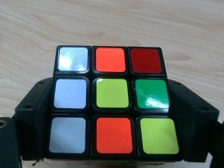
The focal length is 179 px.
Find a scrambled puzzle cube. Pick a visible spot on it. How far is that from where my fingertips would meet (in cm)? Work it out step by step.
Where the fingertips would meet: at (103, 93), depth: about 11.2 cm
Scrambled puzzle cube: at (112, 99), depth: about 8.7 cm
Forward = object depth - fingertip depth = 8.7 - 11.2 = -2.5 cm
Right of the fingertips: about 0.2 cm
Down from the fingertips: about 0.2 cm
Straight-line distance = sqrt(forward^2 + right^2 + down^2) = sqrt((-2.5)^2 + 0.2^2 + 0.2^2) = 2.5 cm
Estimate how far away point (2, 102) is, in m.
0.16
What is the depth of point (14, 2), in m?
0.25
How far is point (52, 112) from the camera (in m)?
0.08
